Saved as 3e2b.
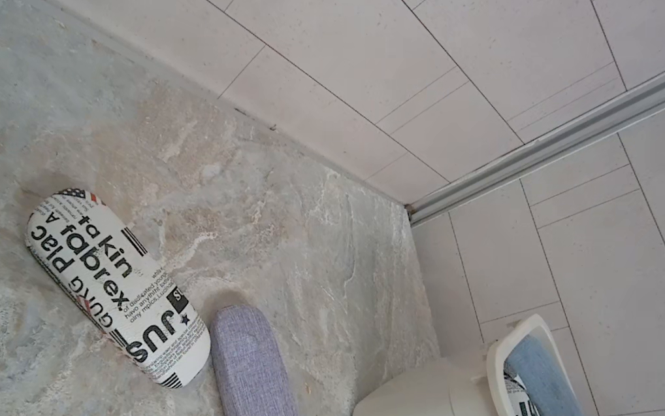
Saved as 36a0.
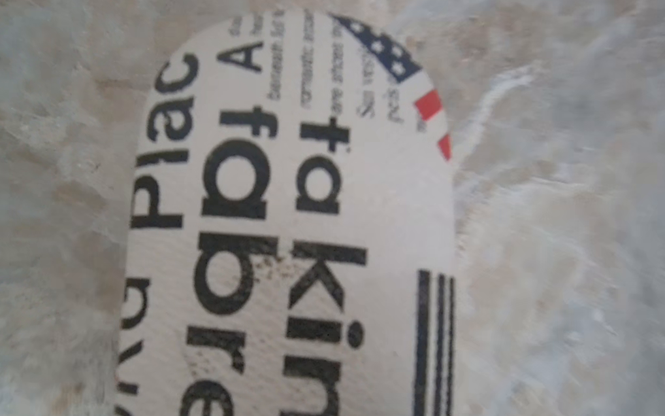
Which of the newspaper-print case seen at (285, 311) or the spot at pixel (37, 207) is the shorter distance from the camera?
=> The newspaper-print case seen at (285, 311).
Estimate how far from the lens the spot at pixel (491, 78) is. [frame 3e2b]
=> About 617 millimeters.
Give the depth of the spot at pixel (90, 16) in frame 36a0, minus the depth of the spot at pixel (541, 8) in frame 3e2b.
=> -409 millimeters.
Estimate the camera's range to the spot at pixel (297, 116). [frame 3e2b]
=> About 592 millimeters.
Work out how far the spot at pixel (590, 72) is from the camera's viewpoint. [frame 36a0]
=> About 211 millimeters.
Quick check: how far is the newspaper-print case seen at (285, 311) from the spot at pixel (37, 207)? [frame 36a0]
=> About 107 millimeters.
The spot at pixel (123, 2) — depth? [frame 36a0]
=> About 144 millimeters.
